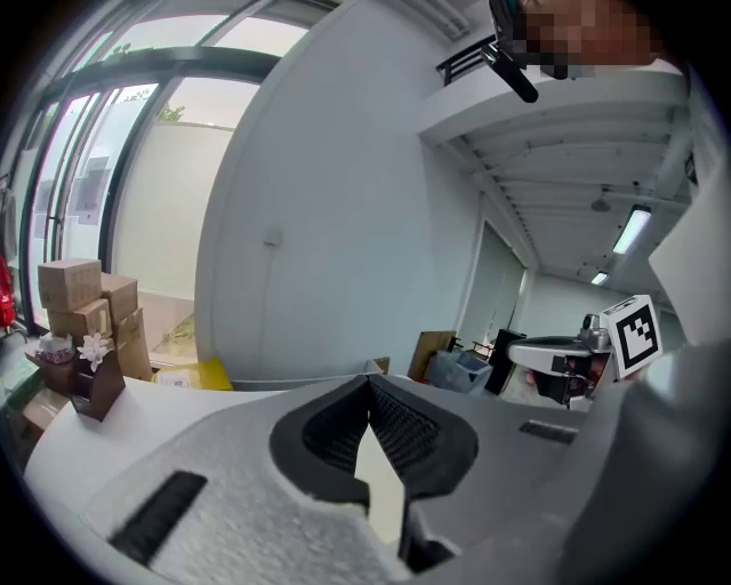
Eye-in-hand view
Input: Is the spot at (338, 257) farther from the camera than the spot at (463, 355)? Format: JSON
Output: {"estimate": false}
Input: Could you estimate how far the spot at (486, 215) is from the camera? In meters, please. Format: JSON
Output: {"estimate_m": 2.02}
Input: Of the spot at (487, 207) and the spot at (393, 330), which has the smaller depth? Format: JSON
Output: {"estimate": "spot at (393, 330)"}
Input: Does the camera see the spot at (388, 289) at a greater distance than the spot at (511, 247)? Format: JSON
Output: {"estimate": false}
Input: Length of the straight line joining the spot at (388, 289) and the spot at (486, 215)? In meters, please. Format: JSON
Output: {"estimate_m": 1.98}
